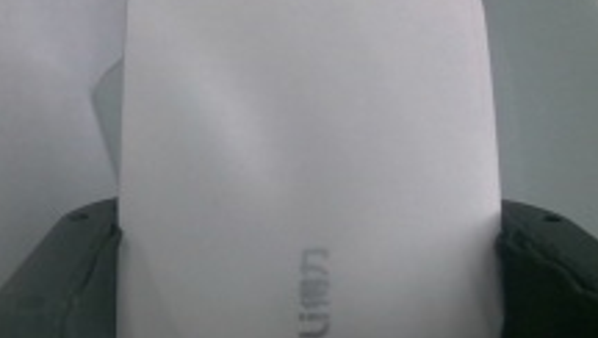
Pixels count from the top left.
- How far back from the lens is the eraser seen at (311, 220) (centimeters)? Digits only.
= 7.9
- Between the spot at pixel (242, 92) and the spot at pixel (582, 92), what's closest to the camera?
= spot at pixel (242, 92)
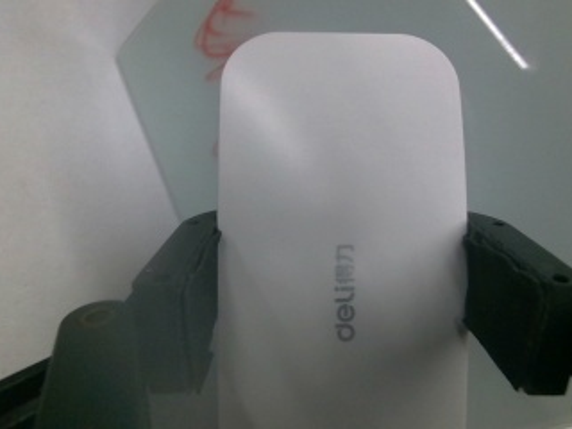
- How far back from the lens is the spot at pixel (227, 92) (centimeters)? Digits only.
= 8.6
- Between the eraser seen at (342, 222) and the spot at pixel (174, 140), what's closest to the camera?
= eraser seen at (342, 222)
